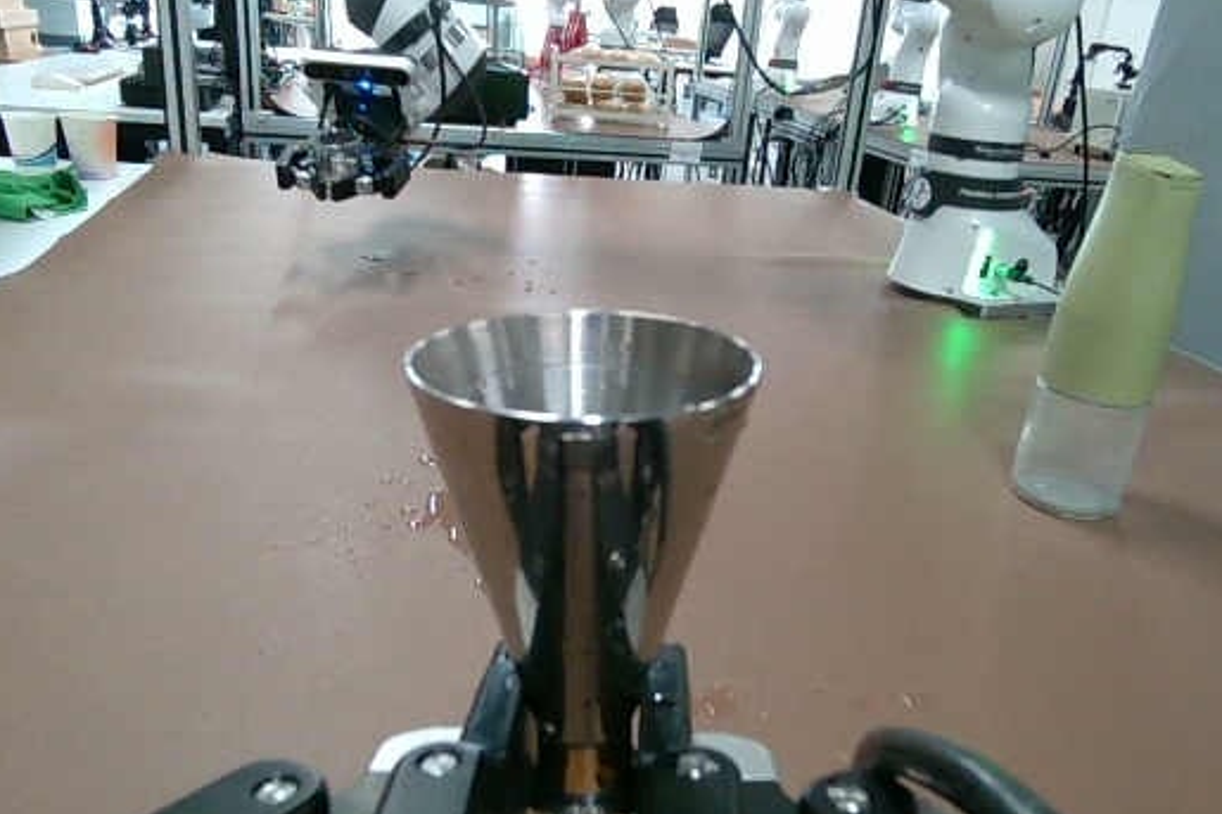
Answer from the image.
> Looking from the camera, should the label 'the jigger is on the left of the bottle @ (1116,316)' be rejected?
no
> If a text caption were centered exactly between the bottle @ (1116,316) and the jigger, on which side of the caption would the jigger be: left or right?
left
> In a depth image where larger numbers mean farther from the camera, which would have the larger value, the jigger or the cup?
the cup
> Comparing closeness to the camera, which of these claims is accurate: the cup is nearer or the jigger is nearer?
the jigger is nearer
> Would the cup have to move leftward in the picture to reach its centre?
no
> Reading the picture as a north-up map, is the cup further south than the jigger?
no
